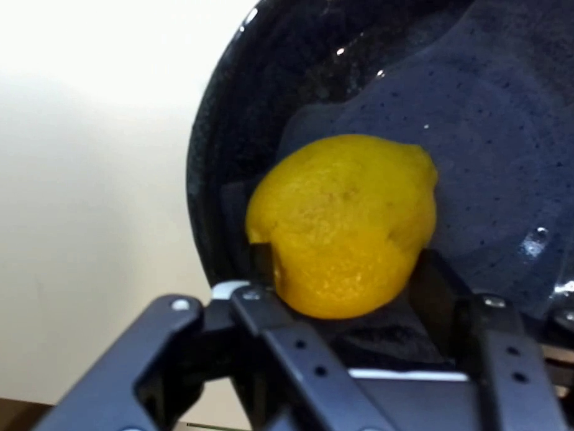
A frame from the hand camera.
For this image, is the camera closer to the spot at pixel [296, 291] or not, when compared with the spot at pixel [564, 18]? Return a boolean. True
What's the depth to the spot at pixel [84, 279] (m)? 0.225 m
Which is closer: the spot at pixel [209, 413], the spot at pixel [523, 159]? The spot at pixel [523, 159]
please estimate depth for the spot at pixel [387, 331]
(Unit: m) 0.202 m
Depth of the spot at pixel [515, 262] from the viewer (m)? 0.200 m
